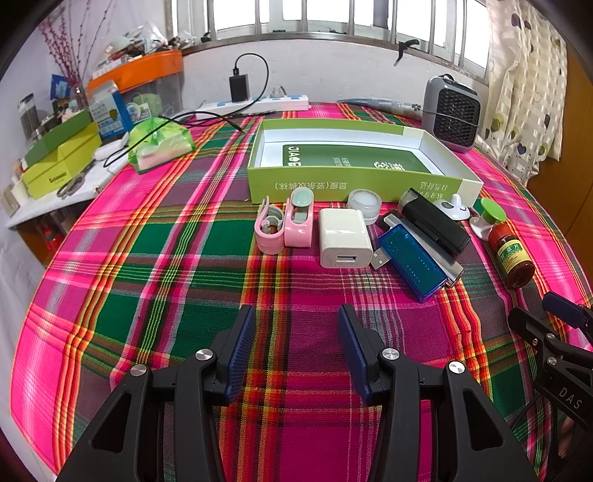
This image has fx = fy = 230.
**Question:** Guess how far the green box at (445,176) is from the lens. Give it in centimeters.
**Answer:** The camera is separated from the green box at (445,176) by 17.1 cm.

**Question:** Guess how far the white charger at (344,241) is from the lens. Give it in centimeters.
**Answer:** The camera is separated from the white charger at (344,241) by 13.8 cm.

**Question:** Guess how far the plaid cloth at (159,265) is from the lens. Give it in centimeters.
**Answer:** The camera is separated from the plaid cloth at (159,265) by 15.2 cm.

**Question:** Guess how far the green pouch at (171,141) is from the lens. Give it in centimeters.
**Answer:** The camera is separated from the green pouch at (171,141) by 25.1 cm.

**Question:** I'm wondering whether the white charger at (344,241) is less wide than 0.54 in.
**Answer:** Nope.

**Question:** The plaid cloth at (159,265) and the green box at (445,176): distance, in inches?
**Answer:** The plaid cloth at (159,265) and the green box at (445,176) sit about 10.1 in from each other.

